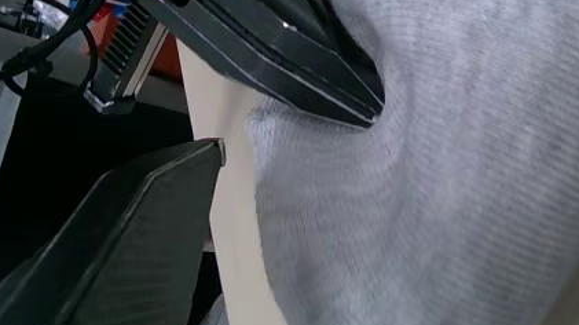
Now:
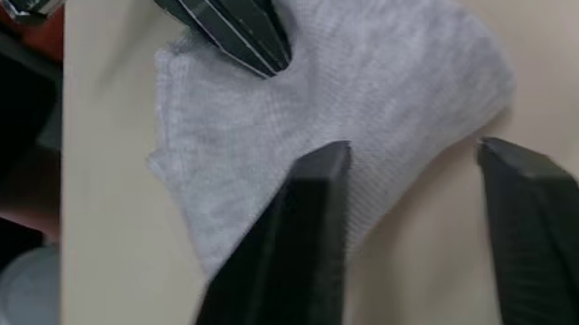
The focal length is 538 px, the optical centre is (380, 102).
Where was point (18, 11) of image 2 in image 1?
[103, 103]
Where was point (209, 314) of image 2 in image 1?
on the gripper
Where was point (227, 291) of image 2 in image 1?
on the gripper
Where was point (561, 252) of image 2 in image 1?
on the gripper
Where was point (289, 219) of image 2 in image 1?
on the gripper
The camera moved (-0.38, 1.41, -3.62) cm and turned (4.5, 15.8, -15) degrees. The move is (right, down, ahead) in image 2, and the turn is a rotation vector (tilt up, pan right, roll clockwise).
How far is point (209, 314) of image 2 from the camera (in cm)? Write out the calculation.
Match in image 1: it moves with the camera, so can't triangulate
Estimated depth ≈ 6.2 cm
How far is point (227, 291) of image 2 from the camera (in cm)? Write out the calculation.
Match in image 1: it moves with the camera, so can't triangulate
Estimated depth ≈ 6.4 cm
